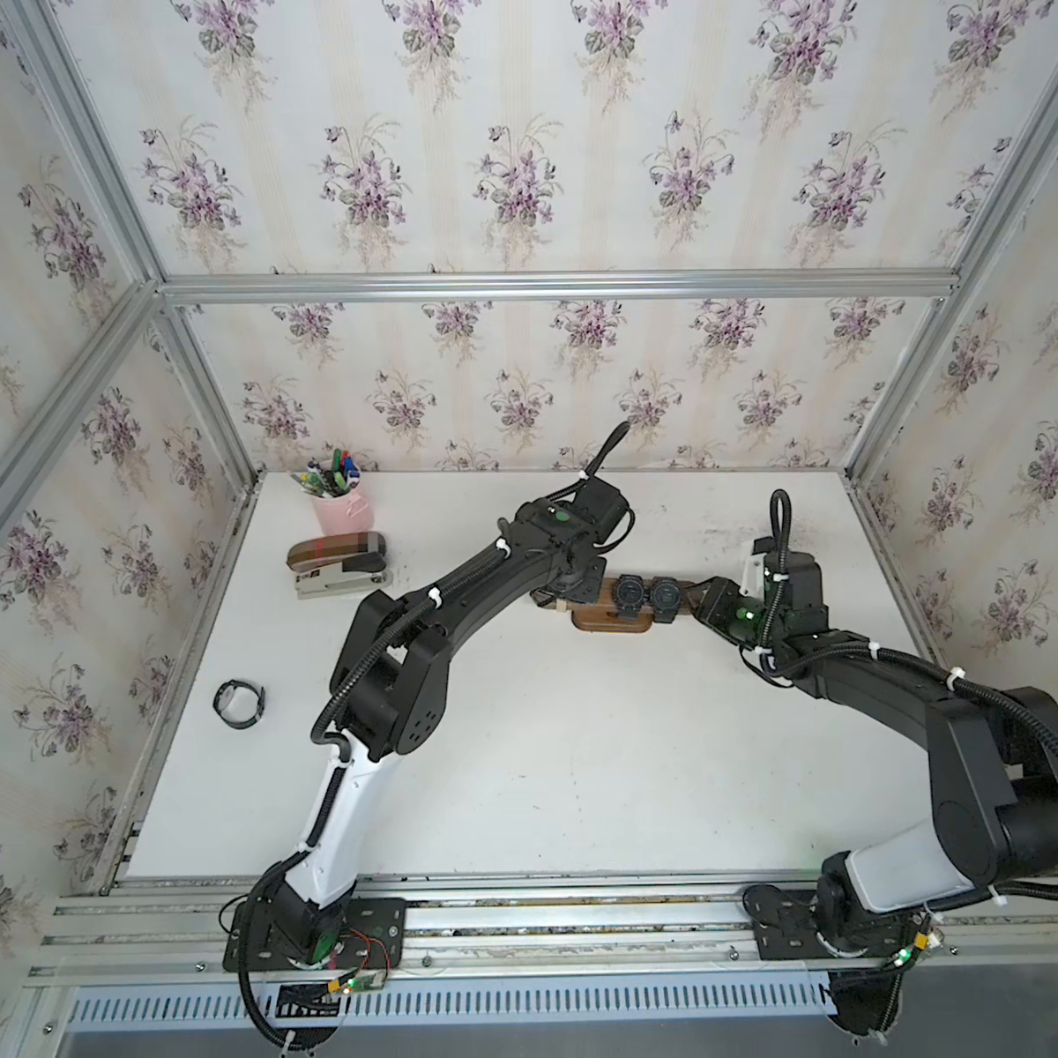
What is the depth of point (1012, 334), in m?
0.90
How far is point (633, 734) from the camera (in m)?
0.90
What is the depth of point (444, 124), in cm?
83.0
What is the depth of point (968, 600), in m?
0.98
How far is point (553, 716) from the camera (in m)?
0.91
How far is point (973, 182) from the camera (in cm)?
87.3
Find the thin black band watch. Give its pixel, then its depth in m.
(223, 694), 0.899 m
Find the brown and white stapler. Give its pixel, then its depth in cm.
(343, 563), 102.2 cm
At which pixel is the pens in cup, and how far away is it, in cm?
(335, 480), 103.4 cm
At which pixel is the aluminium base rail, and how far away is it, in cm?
(666, 922), 75.5 cm
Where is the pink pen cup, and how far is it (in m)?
(348, 513), 1.049 m
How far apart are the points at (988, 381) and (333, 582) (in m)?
1.04
